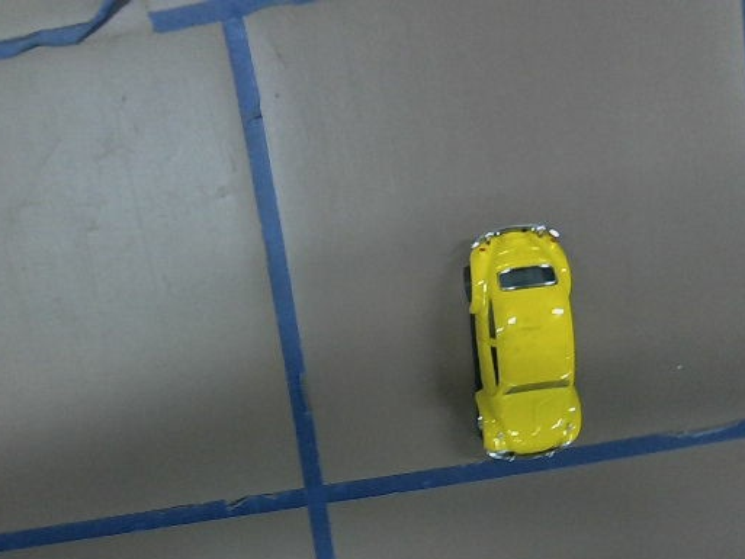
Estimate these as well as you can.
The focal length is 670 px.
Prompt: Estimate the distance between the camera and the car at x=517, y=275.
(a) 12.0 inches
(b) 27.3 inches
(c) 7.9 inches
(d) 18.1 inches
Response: (a)

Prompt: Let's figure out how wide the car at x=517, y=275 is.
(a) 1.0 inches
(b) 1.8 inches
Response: (b)

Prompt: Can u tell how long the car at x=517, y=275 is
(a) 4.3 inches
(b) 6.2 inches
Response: (a)

